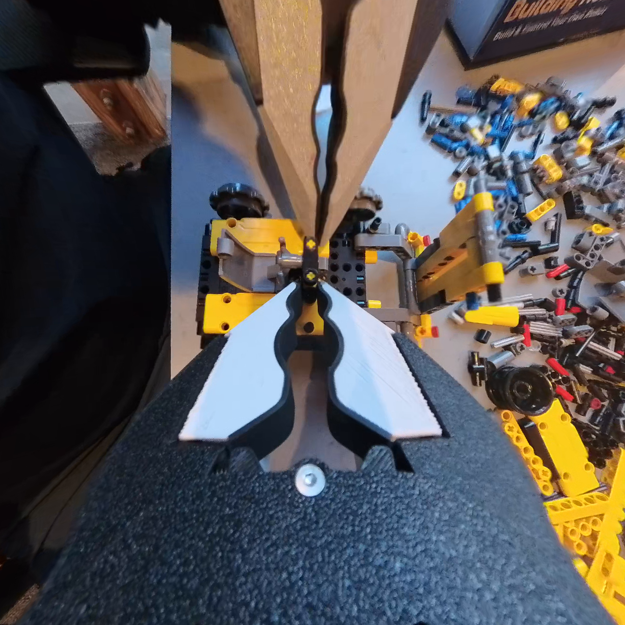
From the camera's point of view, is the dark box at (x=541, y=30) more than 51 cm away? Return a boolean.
false
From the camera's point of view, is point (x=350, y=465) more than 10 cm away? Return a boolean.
true
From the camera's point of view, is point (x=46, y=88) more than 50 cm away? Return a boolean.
true
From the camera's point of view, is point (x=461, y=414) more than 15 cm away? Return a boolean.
false
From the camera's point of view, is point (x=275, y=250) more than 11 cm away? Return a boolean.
true
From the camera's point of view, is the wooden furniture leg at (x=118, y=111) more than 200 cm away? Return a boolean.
false
